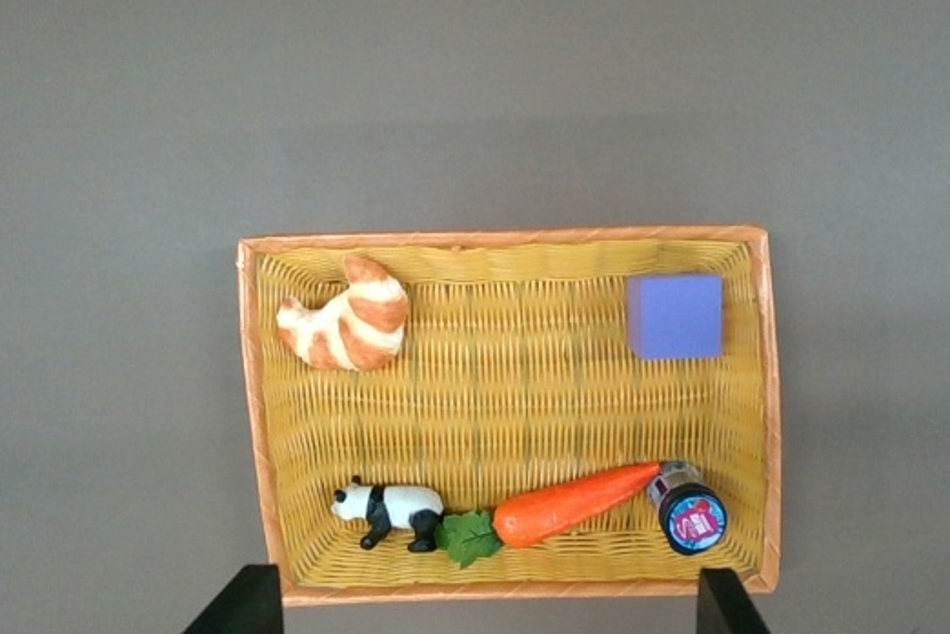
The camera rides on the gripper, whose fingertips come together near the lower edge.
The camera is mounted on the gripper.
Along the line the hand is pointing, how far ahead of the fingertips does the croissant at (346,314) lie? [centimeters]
Roughly 37.8 centimeters.

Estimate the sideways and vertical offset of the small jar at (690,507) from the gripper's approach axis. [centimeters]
Right: 12.4 centimeters, down: 8.8 centimeters.

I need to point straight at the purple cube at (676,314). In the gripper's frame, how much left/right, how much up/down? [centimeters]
Right: 11.5 centimeters, up: 5.2 centimeters.

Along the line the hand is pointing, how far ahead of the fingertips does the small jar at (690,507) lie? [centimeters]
Roughly 34.4 centimeters.

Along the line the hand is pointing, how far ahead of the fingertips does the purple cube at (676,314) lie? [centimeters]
Roughly 36.5 centimeters.

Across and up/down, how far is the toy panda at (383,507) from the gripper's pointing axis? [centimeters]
Left: 11.2 centimeters, down: 10.5 centimeters.

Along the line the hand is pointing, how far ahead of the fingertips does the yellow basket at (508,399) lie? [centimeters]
Roughly 42.8 centimeters.

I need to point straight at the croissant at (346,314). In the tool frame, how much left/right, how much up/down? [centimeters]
Left: 13.3 centimeters, up: 5.1 centimeters.

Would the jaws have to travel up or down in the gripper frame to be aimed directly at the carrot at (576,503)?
Down.

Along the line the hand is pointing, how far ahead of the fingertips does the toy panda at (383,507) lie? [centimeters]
Roughly 39.6 centimeters.

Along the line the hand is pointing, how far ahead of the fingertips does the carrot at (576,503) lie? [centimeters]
Roughly 39.9 centimeters.

